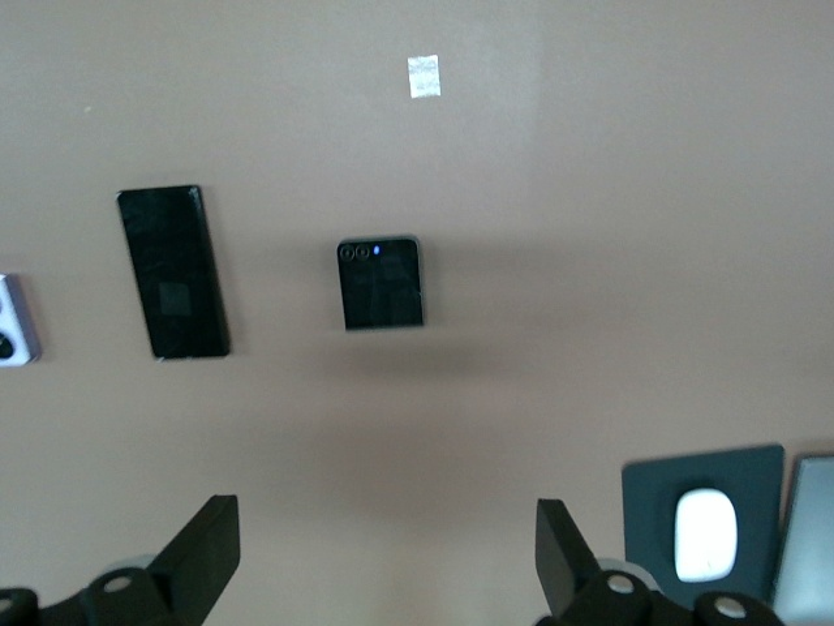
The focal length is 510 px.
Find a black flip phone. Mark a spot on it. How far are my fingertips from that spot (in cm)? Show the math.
Where the fingertips would meet: pixel (389, 509), depth ≈ 16.4 cm
Black flip phone: pixel (163, 218), depth ≈ 43.8 cm
Forward = object depth - fingertip depth = 43.8 - 16.4 = 27.4 cm
Right of the fingertips ≈ -21.4 cm
Down from the fingertips ≈ -15.0 cm
Straight-line distance = √(forward² + right² + down²) = √(27.4² + (-21.4)² + (-15.0)²) = 37.9 cm
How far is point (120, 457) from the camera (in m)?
0.52
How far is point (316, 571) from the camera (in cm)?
56.4
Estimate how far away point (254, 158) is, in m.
0.43
